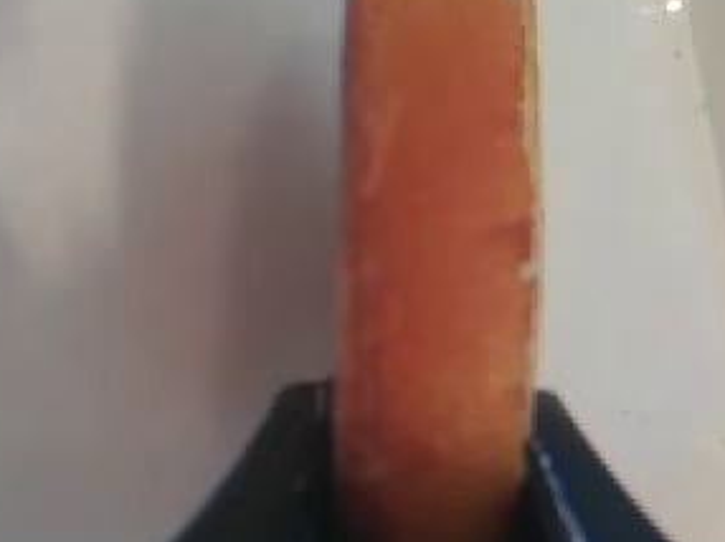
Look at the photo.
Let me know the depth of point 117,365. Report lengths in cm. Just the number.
16.8
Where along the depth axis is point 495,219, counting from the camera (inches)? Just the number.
3.7
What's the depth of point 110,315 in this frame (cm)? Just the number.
16.6
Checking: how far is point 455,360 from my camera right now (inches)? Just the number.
3.7
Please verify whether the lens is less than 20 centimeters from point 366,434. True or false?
True.
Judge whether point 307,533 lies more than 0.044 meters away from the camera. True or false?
True.
